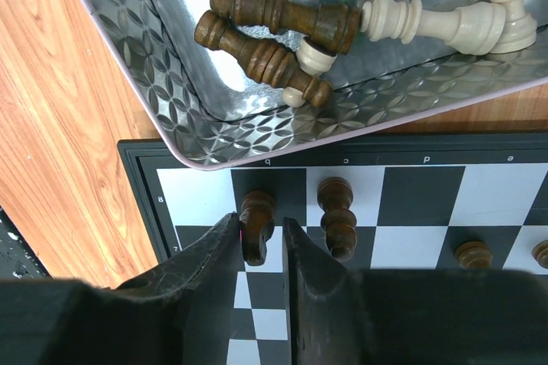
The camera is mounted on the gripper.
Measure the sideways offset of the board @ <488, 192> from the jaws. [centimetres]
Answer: Roughly 10.7 centimetres to the right for the board @ <488, 192>.
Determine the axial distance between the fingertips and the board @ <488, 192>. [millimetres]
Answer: Around 13 millimetres forward.
